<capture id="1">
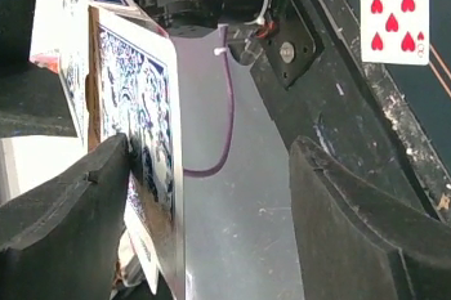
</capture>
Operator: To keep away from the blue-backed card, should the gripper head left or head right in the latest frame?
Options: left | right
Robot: right
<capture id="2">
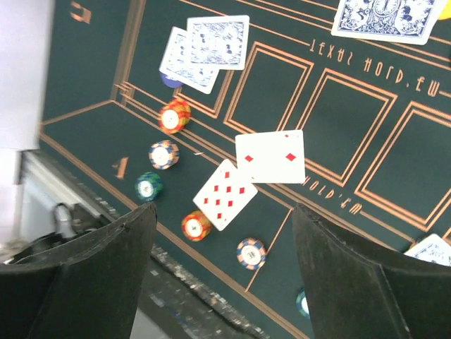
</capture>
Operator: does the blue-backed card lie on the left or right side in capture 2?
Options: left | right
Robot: right
